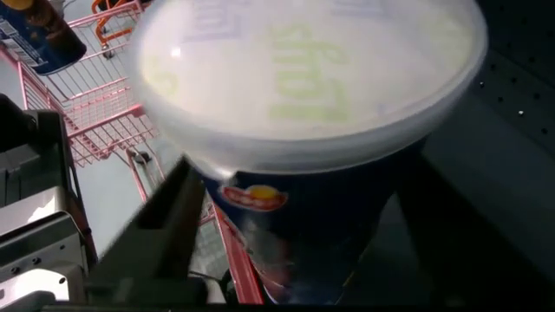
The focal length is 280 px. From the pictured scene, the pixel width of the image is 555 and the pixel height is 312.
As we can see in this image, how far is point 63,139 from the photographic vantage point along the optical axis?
530mm

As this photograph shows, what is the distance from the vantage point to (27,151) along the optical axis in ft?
1.668

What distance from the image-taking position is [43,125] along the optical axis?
541 mm

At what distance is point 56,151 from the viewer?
1.692 feet

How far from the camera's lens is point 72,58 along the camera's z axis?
375mm

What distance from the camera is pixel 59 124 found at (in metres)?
0.552

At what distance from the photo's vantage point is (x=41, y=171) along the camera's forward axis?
491 millimetres

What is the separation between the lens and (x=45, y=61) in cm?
35.5

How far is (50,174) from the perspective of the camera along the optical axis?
1.587 feet
